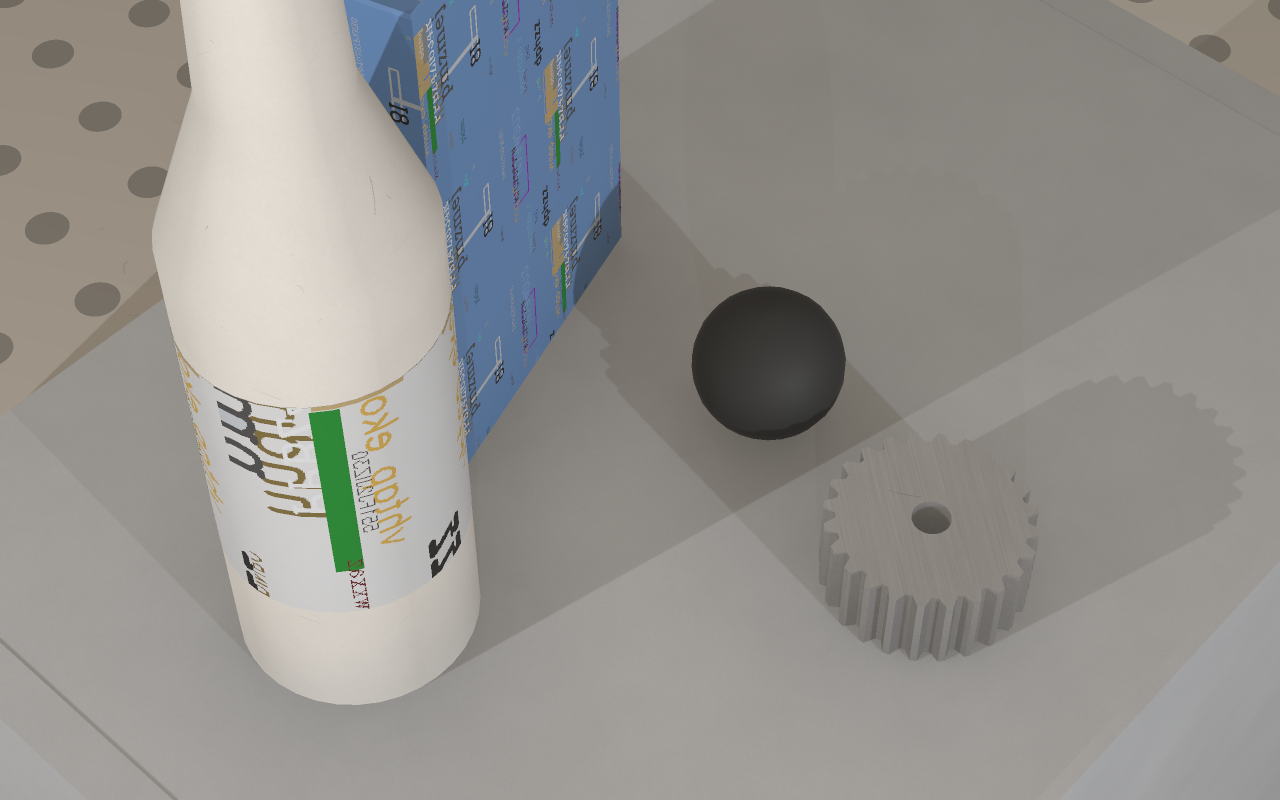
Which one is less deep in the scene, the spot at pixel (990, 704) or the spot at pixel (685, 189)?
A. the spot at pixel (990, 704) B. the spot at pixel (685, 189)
A
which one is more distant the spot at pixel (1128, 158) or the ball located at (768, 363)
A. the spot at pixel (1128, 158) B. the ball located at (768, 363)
A
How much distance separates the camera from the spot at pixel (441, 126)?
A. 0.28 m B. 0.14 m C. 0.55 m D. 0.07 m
C
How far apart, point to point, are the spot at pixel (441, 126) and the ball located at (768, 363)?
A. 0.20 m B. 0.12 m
B
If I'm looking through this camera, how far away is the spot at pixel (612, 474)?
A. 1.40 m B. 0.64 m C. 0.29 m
B
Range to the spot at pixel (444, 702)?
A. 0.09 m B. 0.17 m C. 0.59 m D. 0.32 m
C
